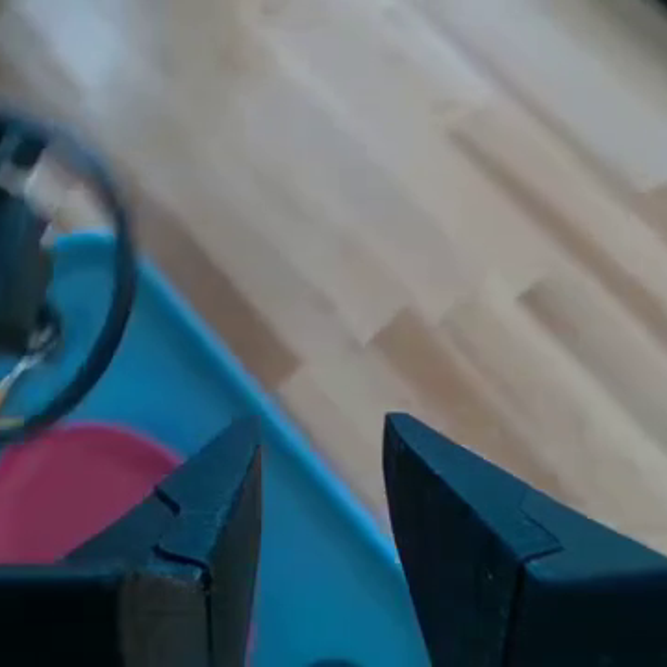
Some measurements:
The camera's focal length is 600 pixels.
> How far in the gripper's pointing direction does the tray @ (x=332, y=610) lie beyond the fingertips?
234 millimeters
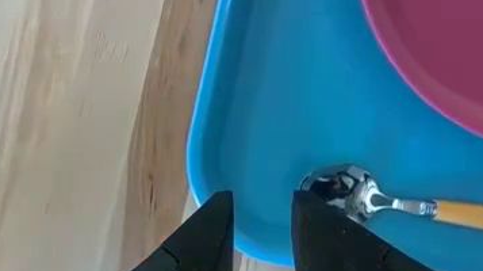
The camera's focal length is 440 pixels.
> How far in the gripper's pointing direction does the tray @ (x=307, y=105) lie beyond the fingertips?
186 millimeters
